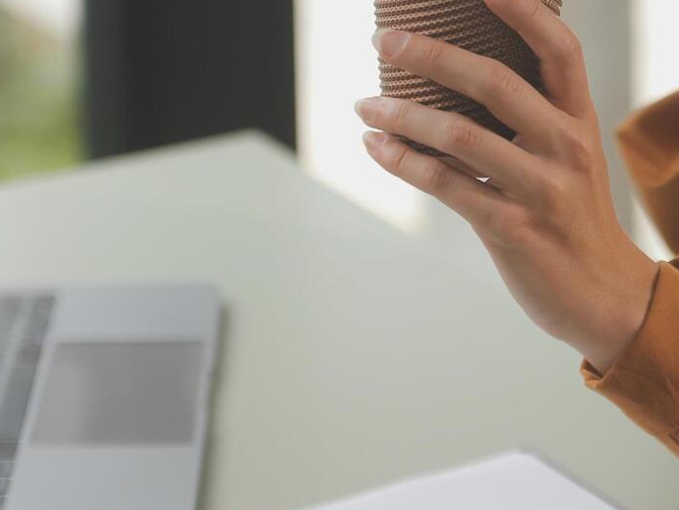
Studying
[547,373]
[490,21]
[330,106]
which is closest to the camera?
[490,21]

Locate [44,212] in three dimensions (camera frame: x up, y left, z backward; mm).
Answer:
(40, 280, -1393)

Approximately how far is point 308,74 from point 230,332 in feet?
6.24

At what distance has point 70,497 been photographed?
3.02 feet

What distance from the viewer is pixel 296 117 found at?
2319 millimetres

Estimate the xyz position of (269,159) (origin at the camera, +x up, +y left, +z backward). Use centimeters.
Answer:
(10, 7, -151)

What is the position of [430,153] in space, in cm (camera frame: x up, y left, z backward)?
(5, -4, -67)

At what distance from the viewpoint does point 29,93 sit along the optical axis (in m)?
2.40

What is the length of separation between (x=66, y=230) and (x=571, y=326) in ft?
2.41

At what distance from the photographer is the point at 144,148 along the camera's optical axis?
2279mm

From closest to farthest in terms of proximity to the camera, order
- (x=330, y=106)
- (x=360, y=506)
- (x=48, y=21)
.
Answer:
(x=360, y=506) → (x=48, y=21) → (x=330, y=106)

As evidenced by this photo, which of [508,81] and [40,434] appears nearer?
[508,81]

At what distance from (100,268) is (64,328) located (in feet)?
0.47

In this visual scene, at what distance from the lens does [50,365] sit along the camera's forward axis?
108 cm

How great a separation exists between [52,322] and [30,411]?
5.7 inches

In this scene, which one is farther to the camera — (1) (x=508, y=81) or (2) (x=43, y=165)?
(2) (x=43, y=165)

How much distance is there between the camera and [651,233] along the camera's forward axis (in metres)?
2.63

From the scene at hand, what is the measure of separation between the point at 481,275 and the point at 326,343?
17cm

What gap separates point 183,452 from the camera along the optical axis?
969 millimetres

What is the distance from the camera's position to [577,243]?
689mm

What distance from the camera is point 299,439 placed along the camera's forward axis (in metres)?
1.00

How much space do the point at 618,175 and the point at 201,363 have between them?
140 cm

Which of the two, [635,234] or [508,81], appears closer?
[508,81]
